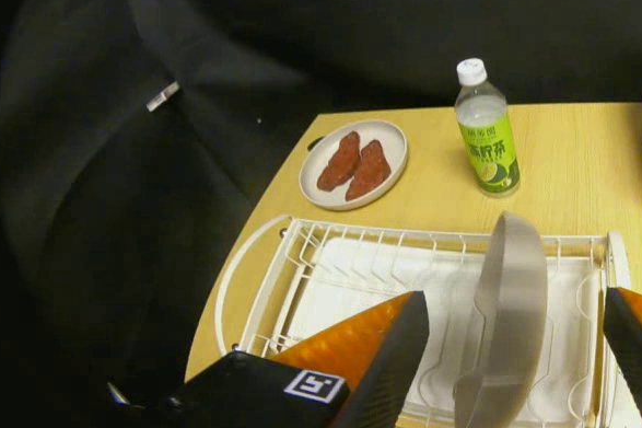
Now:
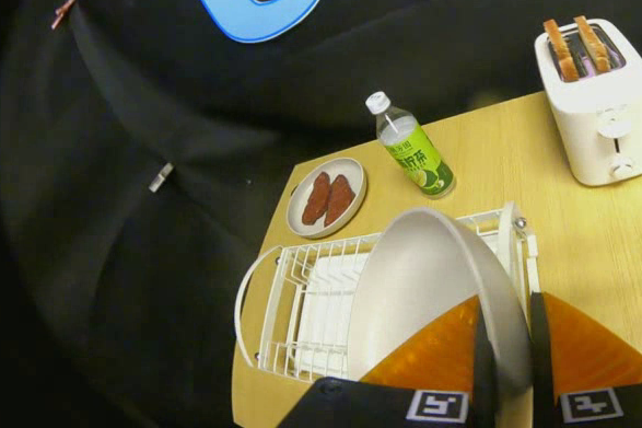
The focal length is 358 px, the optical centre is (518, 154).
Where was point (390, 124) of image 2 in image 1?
[471, 100]
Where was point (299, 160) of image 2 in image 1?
[323, 109]
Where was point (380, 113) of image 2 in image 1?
[470, 85]
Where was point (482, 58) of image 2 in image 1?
[569, 49]
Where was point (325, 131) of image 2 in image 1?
[368, 86]
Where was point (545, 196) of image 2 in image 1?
[625, 223]
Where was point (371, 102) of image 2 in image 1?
[464, 70]
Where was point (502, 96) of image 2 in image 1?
[582, 97]
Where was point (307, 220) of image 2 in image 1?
[324, 185]
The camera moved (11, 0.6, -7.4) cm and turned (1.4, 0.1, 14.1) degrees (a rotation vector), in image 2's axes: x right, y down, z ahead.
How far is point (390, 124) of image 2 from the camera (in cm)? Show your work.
Same point in image 1: (471, 100)
Lens distortion: too large to triangulate
Depth ≈ 43.6 cm
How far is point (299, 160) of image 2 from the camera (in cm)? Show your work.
Same point in image 1: (323, 109)
Lens distortion: too large to triangulate
Depth ≈ 76.7 cm
